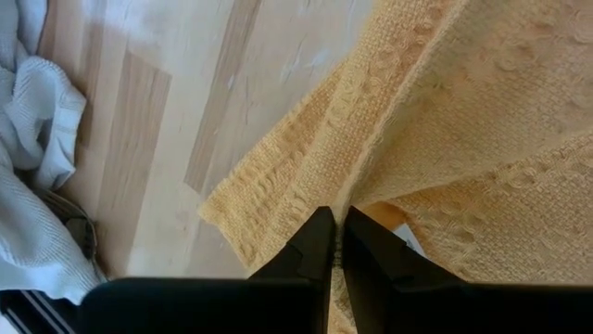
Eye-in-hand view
When you look at this photo, can you tell me which of the two, the spot at [97, 110] or the spot at [359, 17], is positioned farther away from the camera that took it? Reply in plain English.
Answer: Of the spot at [97, 110] and the spot at [359, 17], the one farther from the camera is the spot at [97, 110].
what's the gap in depth from the spot at [355, 60] to the spot at [64, 192]
Reply in plain English.
Answer: The spot at [64, 192] is farther from the camera than the spot at [355, 60] by 12.8 cm.
The spot at [177, 117] vs the spot at [408, 147]: is the first one nearer the camera? Answer yes or no.
Answer: No
the depth at the spot at [481, 29]? Reply in plain English.
Answer: The camera is separated from the spot at [481, 29] by 9.3 cm.
I'd like to know the distance between the spot at [64, 192] and the spot at [408, 147]. Reply in plain English.
Answer: The spot at [64, 192] and the spot at [408, 147] are 27.0 cm apart.
